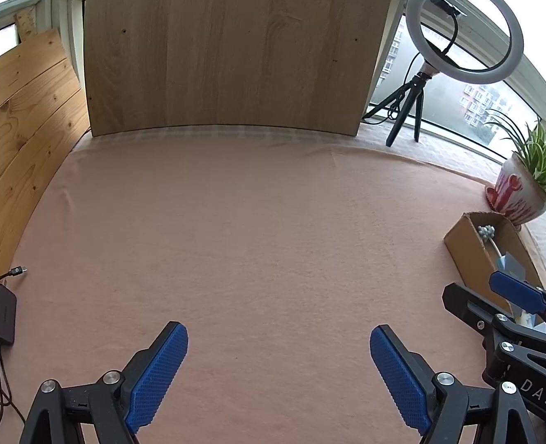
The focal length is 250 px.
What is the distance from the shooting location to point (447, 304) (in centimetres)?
12.9

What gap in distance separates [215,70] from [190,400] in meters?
0.466

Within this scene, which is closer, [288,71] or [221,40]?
[221,40]

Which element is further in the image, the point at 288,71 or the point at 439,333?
the point at 288,71

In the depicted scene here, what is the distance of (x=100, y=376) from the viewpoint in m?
0.165

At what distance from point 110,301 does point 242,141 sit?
0.316 meters

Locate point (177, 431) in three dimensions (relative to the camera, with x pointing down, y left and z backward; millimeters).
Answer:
(174, 84, -150)

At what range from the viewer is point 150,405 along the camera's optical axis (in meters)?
0.061

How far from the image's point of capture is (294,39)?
357 mm

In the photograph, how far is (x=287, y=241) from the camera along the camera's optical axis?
295 mm

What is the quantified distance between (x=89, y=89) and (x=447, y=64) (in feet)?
2.278

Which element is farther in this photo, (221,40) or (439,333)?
(221,40)

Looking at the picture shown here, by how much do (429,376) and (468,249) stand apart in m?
0.321

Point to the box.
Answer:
(470,251)

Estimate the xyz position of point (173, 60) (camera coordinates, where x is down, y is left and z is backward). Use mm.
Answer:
(-284, 171, -352)

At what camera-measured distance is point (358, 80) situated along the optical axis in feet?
1.361

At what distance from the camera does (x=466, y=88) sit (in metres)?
0.520

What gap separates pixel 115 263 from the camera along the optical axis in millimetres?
244

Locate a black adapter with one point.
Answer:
(0,314)
